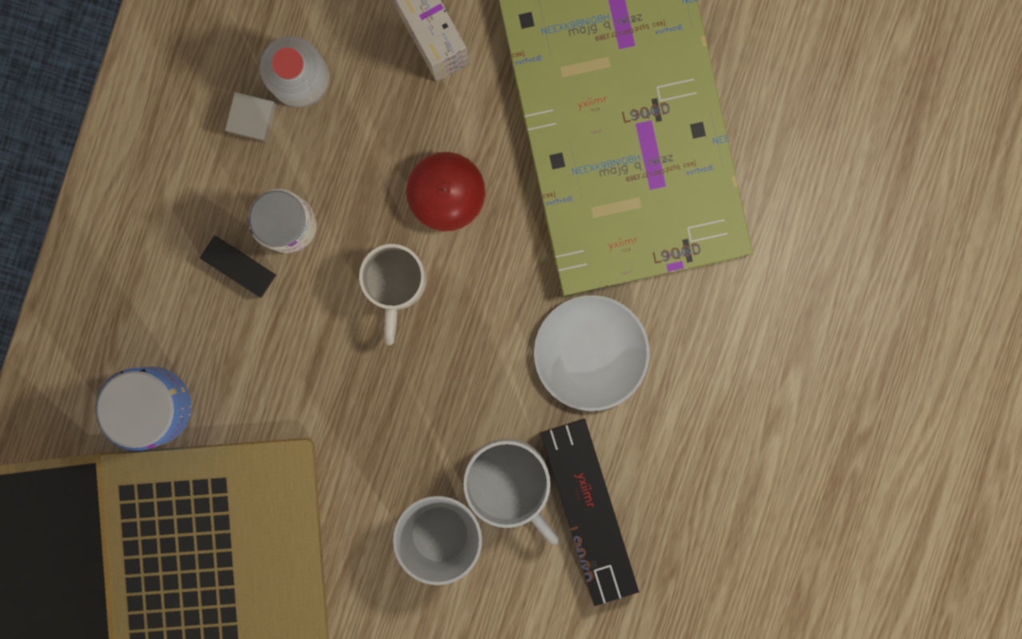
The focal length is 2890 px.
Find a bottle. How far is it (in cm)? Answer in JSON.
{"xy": [295, 72], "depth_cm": 282.2}
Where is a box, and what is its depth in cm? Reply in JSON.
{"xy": [589, 512], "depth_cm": 294.2}
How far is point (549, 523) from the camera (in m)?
2.982
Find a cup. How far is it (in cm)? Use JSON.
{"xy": [437, 540], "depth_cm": 297.8}
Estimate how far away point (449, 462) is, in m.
2.982
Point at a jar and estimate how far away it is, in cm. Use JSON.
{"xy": [143, 407], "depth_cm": 283.6}
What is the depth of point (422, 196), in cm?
291.5
